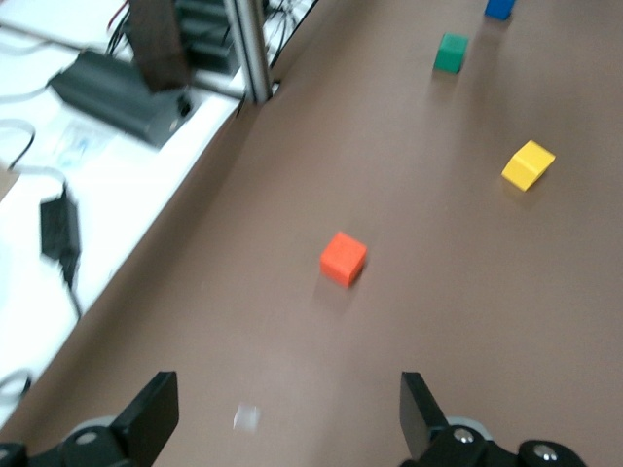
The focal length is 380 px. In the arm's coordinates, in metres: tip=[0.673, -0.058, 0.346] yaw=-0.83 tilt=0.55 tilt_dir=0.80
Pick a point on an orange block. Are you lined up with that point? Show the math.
Orange block: at (343, 258)
Where the gripper would land: (320, 409)
Error right in the image: about 0.040 m
Error up in the image: about 0.193 m
Image right, in the arm's axes = (cos(yaw), sin(yaw)) = (cos(-0.83), sin(-0.83)) = (0.675, -0.738)
Image up, in the arm's axes = (-sin(yaw), cos(yaw)) = (0.738, 0.675)
Move = error right * image right + error up * image up = 0.040 * (0.675, -0.738) + 0.193 * (0.738, 0.675) = (0.169, 0.101) m
New position = tip + move = (0.673, -0.058) + (0.169, 0.101) = (0.842, 0.043) m
Distance to move = sqrt(0.169^2 + 0.101^2) = 0.197 m
Lined up (within 0.02 m)? 0.197 >= 0.02, so no
